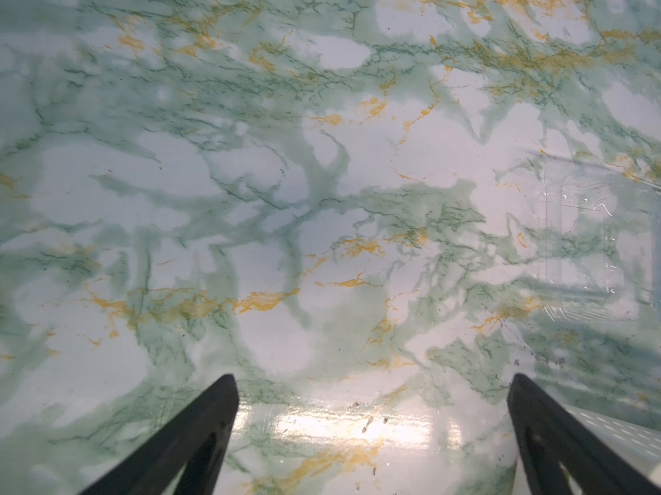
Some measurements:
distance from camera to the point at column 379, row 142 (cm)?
Close to 18.9cm.

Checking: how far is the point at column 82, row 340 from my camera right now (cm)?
About 17.0cm.

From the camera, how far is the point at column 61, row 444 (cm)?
Estimated at 16.8cm.

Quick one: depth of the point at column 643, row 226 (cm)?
Somewhere near 21.0cm.

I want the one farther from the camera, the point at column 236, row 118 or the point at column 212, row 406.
That would be the point at column 236, row 118.

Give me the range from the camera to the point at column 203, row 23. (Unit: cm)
The point at column 203, row 23 sits about 17.9cm away.

